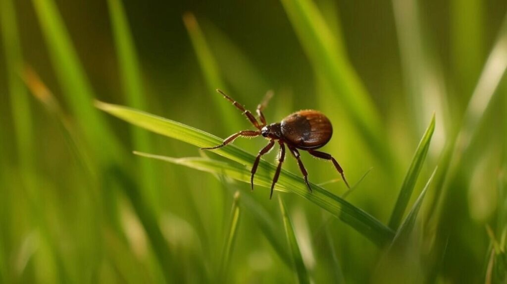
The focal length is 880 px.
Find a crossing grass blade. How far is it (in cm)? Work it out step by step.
Pixel: (263, 171)
Opposite edges: (97, 102), (393, 236)
Apparent size = √((393 − 97)² + (236 − 102)²) = 325 px
True size ≈ 1.6 cm
Depth = focal length × true size / apparent size = 880 × 1.6 / 325 = 4.3 cm
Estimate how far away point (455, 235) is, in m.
0.05
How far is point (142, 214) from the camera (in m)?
0.05
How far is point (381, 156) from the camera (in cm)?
5.5
